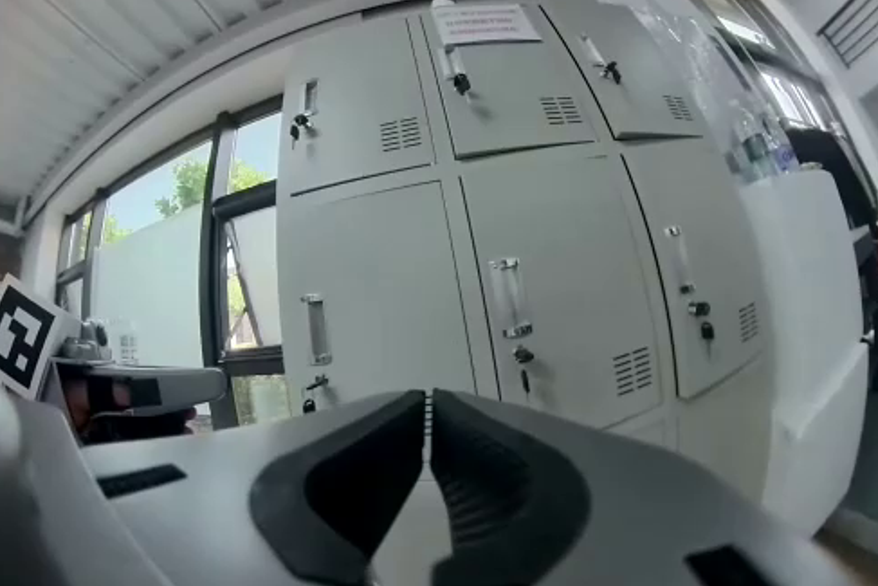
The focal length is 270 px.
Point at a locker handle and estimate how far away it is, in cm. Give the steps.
Pixel: (503, 269)
Edge pixels: (502, 257), (518, 335)
Span in the image = √((518 − 502)² + (335 − 257)²) = 80 px
Physical span ≈ 11.2 cm
Depth = focal length × physical span ÷ span in the image = 270 × 11.2 ÷ 80 = 37.8 cm
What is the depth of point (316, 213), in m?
0.43
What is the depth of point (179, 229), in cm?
132.5
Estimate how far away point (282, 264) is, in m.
0.42
